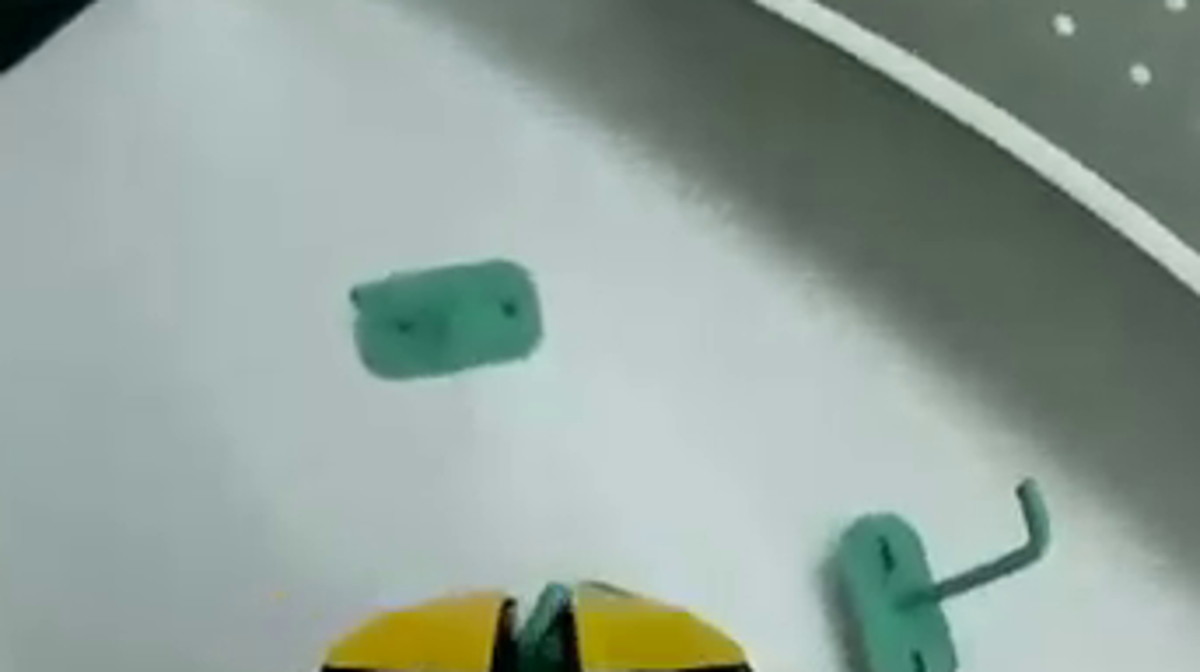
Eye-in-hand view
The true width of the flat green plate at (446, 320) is 2.5 centimeters.
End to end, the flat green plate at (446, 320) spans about 4.6 centimeters.
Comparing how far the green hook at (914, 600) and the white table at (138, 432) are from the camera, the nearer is the green hook.
